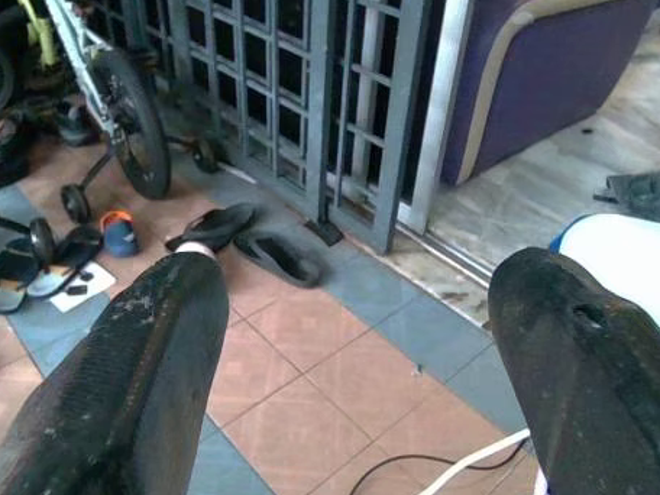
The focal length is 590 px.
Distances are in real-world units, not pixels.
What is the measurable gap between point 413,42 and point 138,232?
740 mm

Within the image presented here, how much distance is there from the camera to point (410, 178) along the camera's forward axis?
1296mm

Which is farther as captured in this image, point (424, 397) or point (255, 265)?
point (255, 265)

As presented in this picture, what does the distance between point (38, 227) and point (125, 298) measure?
4.208ft

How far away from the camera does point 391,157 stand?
3.744 ft

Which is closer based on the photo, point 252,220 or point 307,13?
point 307,13

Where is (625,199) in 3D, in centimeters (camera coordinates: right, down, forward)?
(71.3, -11.7, 140.0)

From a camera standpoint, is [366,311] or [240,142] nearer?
[366,311]

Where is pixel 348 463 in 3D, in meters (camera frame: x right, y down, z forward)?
(0.029, 0.346, 0.928)

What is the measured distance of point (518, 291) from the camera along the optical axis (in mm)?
97

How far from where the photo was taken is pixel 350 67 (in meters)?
1.143

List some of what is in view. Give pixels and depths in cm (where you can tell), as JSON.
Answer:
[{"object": "metal grille gate", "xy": [291, 28], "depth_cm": 121.8}, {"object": "purple sofa", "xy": [550, 42]}]

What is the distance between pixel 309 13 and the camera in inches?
44.46

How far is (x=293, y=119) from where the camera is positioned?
1.337 meters

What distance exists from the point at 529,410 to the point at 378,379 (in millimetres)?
982

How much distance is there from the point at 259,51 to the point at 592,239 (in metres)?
1.044

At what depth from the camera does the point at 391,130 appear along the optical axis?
1.115 m

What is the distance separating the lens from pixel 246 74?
135.8 centimetres
